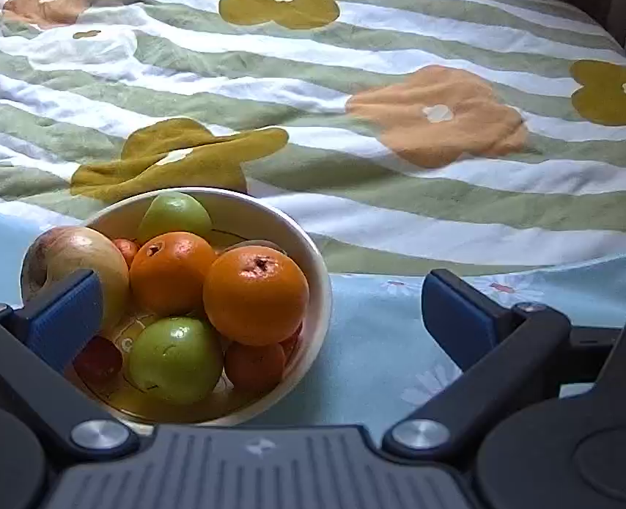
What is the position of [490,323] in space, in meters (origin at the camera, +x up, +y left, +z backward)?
(-0.015, -0.035, -0.105)

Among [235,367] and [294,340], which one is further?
[294,340]

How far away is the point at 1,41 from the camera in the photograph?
3.182 feet

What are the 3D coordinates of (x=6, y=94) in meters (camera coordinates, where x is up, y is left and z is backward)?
(0.278, 0.566, -0.866)

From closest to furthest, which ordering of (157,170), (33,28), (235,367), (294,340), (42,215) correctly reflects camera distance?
1. (235,367)
2. (294,340)
3. (42,215)
4. (157,170)
5. (33,28)

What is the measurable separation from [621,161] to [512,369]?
79.1 cm

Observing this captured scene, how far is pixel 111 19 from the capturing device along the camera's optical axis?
1008 millimetres

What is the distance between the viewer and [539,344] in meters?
0.084

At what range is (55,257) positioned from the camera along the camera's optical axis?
0.293 meters

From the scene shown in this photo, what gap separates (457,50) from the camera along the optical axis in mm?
954

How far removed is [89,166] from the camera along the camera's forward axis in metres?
0.742

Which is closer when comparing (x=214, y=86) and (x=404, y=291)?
(x=404, y=291)

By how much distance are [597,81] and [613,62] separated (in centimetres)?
11.8

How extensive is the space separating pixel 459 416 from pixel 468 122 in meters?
0.799

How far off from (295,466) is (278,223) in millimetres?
336

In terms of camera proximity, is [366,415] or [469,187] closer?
[366,415]

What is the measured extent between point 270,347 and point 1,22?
1127 mm

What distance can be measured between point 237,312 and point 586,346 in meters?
0.229

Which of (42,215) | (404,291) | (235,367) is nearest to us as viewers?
(235,367)

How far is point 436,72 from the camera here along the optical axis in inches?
35.15

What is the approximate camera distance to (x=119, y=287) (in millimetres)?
312

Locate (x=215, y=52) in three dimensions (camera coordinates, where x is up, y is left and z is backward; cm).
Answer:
(36.5, 17.6, -93.3)

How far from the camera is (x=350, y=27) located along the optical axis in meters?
0.987
